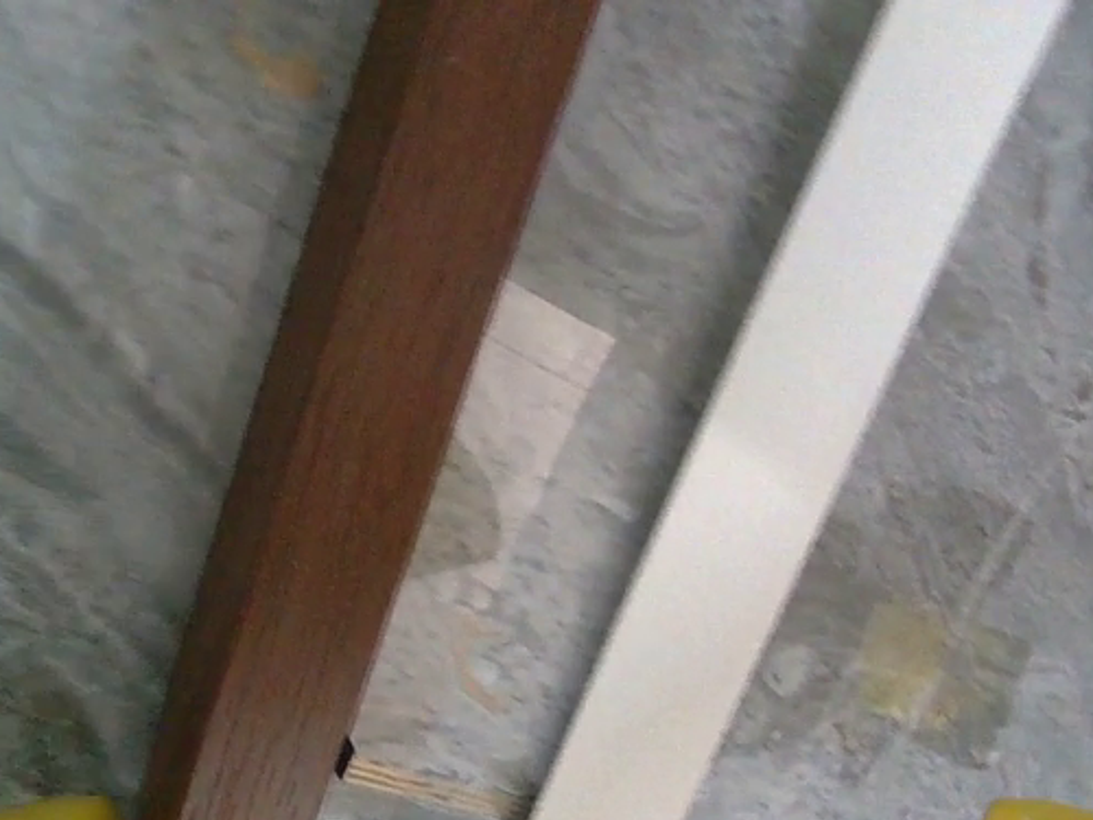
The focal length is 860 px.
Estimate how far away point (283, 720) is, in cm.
8.7
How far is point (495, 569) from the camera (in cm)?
11.3
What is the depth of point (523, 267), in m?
0.101
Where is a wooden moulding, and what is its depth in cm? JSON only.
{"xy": [462, 86], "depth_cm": 7.7}
